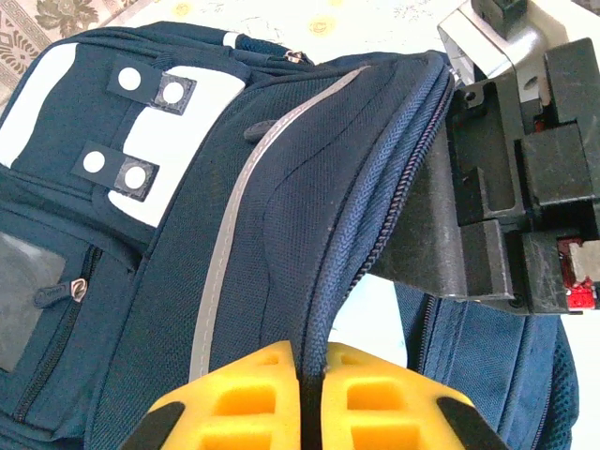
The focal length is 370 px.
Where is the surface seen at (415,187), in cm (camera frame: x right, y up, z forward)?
(3.4, 1.1, 10.9)

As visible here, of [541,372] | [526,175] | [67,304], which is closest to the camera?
[526,175]

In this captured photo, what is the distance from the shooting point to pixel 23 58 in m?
0.386

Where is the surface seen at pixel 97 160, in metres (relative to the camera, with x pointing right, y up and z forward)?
(-0.151, 0.047, 0.265)

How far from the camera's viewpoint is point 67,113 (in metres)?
0.286

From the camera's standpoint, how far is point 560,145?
88mm

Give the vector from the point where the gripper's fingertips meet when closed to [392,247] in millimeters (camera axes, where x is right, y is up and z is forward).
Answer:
(25, 27, 18)

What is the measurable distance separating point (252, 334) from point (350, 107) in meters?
0.088

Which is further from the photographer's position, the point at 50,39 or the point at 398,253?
the point at 50,39

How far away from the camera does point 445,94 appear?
99 millimetres

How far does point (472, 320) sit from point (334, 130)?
0.131 m

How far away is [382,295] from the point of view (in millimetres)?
175

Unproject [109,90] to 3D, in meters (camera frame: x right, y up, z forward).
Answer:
(-0.149, 0.104, 0.278)

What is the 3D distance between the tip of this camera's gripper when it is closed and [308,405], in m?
0.023

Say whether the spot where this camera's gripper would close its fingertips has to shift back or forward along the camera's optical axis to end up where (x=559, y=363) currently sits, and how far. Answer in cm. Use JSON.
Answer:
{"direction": "forward", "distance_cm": 13.2}

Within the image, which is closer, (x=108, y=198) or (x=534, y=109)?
(x=534, y=109)

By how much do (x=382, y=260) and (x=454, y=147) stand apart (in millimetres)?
41

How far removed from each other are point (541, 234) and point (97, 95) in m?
0.313

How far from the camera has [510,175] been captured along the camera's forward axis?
99 millimetres

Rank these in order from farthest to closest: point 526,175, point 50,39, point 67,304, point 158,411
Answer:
1. point 50,39
2. point 67,304
3. point 526,175
4. point 158,411

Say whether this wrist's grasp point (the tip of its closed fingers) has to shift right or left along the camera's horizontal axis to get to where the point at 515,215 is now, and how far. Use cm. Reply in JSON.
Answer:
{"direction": "right", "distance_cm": 5.5}

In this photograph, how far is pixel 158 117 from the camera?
27.6 centimetres

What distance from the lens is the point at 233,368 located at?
75mm

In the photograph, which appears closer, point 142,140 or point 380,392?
point 380,392

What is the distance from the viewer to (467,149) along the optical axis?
0.109 metres

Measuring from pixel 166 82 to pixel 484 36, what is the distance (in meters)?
0.228

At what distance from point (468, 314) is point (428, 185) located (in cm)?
11.3
